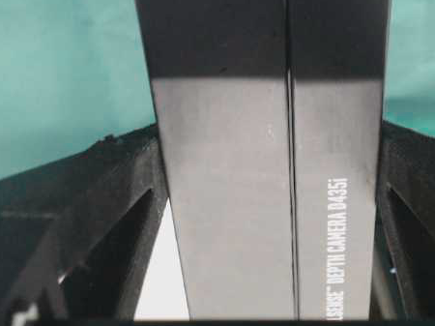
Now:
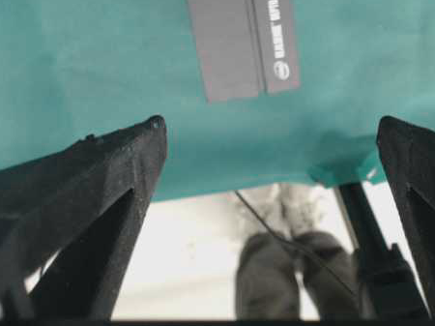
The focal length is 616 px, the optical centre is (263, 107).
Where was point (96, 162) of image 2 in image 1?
on the gripper
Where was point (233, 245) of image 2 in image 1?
hidden
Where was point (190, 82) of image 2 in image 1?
hidden
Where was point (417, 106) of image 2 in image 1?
[426, 74]
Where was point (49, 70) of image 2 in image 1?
[89, 32]
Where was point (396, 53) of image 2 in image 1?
[405, 21]
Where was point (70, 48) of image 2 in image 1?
[107, 12]
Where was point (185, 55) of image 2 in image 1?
hidden
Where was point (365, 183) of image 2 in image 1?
hidden
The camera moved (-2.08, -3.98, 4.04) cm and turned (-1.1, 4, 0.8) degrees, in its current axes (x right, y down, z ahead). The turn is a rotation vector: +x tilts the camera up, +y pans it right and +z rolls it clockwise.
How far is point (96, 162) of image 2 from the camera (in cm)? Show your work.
Match in image 1: it moves with the camera, so can't triangulate
Depth ≈ 12.3 cm
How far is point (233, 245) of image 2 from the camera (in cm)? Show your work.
Match in image 1: hidden, so can't triangulate
Depth ≈ 139.9 cm
